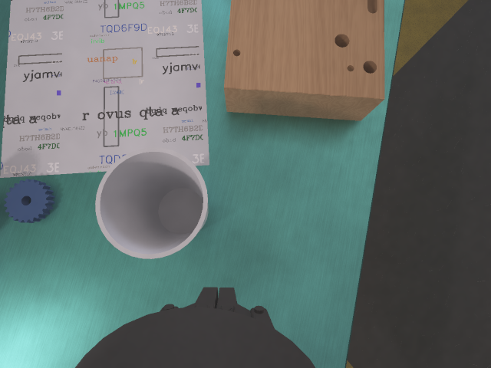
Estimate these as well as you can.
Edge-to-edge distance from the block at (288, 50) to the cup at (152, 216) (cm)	8.1
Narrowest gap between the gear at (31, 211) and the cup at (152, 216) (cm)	10.0
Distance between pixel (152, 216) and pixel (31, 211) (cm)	11.8
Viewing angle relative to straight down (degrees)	9
